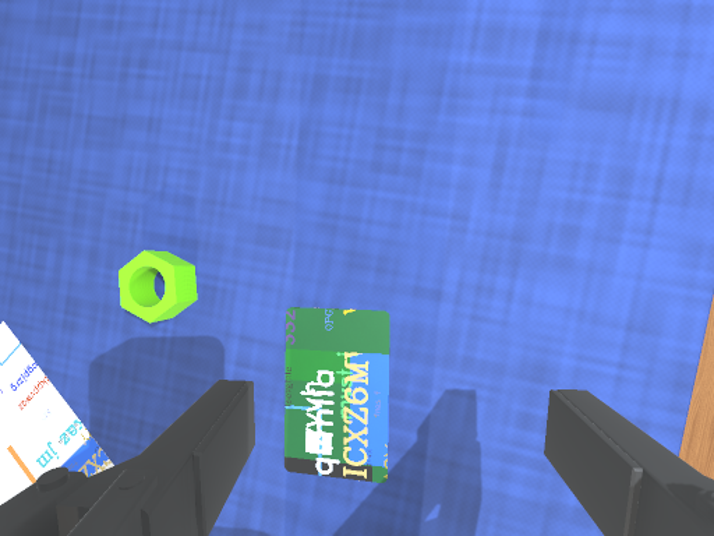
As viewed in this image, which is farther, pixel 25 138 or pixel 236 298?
pixel 25 138

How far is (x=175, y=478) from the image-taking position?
7.0 cm

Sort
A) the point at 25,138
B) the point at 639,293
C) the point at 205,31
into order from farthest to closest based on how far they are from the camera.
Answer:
the point at 25,138 → the point at 205,31 → the point at 639,293

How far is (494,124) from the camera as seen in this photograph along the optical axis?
16.3 cm

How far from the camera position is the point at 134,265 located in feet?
0.581

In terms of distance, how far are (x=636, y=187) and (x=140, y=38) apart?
0.266m

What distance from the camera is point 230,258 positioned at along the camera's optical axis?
0.187m

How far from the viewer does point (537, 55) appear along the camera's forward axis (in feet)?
0.524

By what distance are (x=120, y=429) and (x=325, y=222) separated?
0.551ft

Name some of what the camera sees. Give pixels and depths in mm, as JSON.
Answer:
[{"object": "nut", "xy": [144, 289], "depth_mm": 188}, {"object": "card", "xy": [336, 392], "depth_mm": 176}]

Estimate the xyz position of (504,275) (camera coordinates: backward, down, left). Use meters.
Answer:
(-0.163, 0.004, -0.069)

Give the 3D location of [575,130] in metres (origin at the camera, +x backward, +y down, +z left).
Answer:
(-0.157, -0.062, -0.099)

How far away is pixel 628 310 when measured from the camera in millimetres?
154

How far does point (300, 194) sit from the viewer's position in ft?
0.589

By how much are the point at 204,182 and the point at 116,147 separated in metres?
0.059

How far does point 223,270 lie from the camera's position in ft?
0.615

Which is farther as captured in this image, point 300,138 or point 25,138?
point 25,138

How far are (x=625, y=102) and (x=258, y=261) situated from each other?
187 mm
